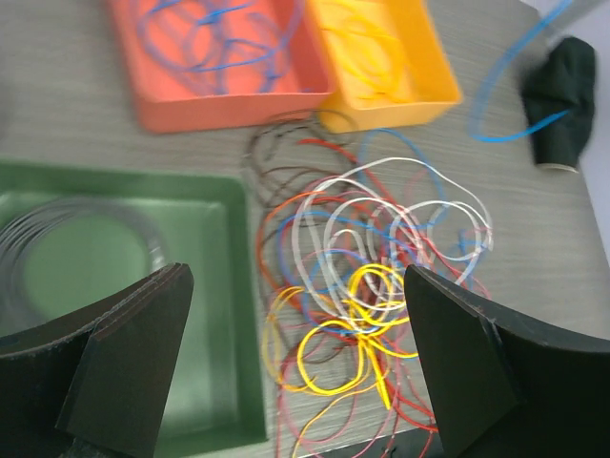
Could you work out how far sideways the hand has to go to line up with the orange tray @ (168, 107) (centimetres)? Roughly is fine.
10 cm left
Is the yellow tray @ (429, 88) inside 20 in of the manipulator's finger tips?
yep
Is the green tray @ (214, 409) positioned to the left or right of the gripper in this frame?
left
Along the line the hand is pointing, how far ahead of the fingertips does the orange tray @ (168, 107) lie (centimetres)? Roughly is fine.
18 cm
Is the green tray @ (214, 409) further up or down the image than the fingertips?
down
